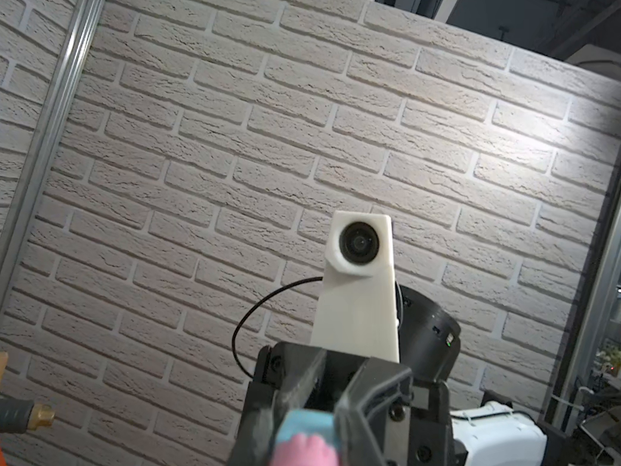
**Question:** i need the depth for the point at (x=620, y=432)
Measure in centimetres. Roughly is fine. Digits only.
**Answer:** 64

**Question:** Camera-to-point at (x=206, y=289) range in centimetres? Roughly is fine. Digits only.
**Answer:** 75

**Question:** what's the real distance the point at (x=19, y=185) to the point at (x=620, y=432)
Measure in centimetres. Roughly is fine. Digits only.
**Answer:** 109

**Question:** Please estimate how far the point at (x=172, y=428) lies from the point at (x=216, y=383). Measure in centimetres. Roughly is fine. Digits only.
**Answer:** 11

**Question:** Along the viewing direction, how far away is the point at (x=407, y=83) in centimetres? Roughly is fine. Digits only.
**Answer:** 69

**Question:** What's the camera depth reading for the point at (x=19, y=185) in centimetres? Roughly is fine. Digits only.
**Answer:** 74

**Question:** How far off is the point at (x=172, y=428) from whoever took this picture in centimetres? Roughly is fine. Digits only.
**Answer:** 76

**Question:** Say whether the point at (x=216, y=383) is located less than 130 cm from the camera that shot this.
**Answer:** yep

